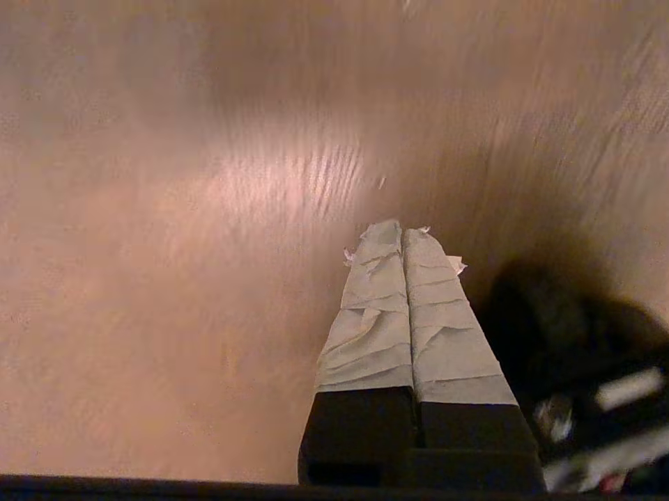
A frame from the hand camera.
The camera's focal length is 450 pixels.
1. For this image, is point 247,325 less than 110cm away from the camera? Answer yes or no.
Yes.
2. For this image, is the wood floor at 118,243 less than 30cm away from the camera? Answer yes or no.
No.
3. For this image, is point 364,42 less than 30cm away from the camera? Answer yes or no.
No.
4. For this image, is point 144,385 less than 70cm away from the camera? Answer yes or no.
Yes.
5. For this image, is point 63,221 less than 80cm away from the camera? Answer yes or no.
Yes.
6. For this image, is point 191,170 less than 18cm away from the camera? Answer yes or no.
No.
